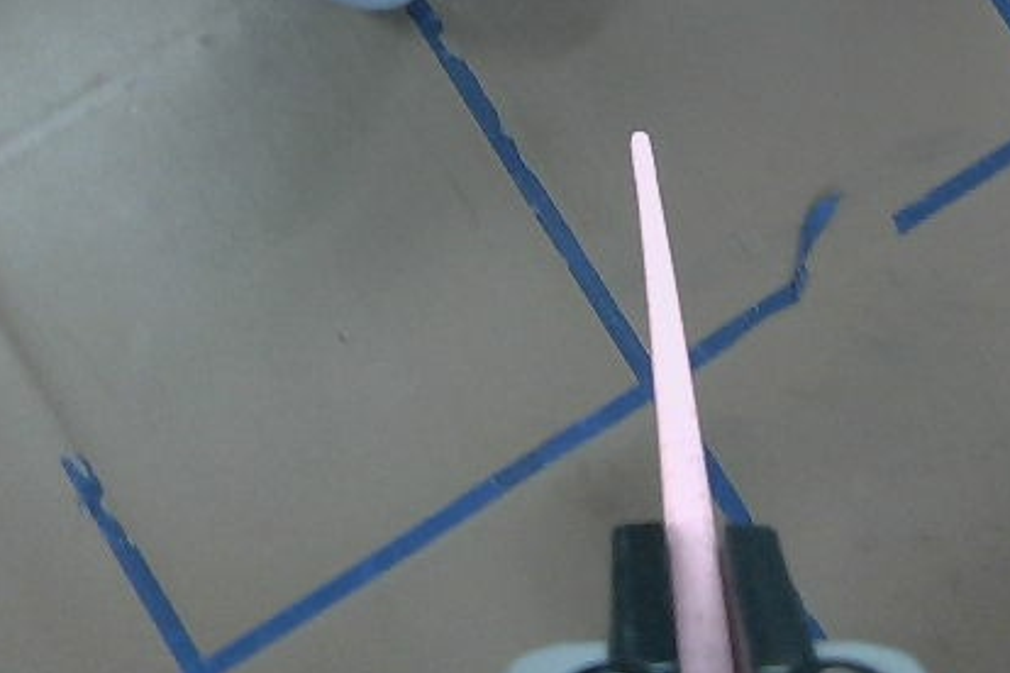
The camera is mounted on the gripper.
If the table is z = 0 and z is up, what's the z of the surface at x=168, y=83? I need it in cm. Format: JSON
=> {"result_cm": 0.0}
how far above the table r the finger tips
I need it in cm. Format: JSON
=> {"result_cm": 36.2}
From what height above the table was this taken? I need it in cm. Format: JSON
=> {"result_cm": 52.6}
